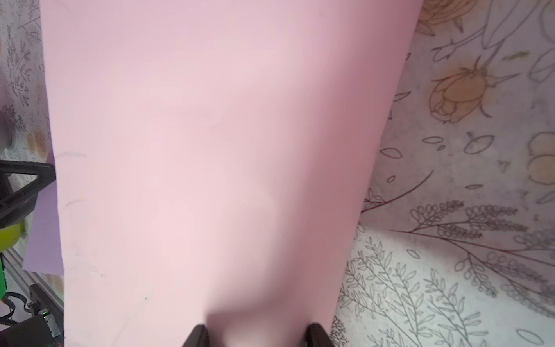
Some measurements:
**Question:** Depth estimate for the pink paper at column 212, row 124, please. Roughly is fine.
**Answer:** 8 centimeters

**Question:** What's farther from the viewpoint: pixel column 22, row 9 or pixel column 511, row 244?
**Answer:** pixel column 22, row 9

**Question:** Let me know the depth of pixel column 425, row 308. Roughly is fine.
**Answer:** 12 centimeters

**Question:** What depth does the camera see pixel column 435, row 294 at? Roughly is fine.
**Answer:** 12 centimeters

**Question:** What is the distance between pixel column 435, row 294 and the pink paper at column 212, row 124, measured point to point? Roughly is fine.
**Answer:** 12 centimeters

